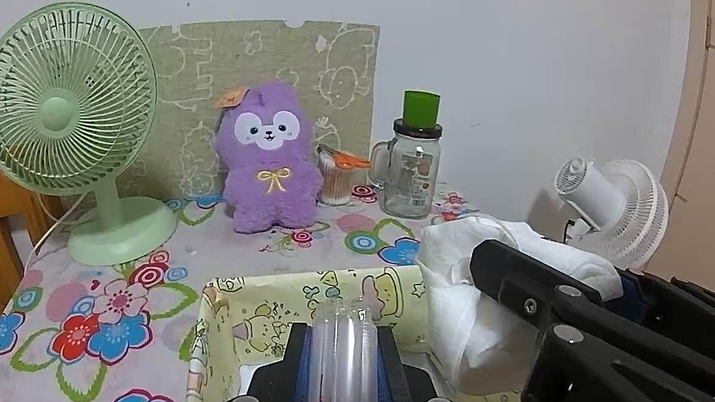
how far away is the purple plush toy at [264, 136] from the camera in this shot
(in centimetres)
48.4 cm, roughly.

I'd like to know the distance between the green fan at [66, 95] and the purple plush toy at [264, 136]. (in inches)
~10.6 in

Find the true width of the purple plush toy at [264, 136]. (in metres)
My estimate is 0.120 m.

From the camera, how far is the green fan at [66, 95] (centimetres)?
Somewhere near 26.9 cm.

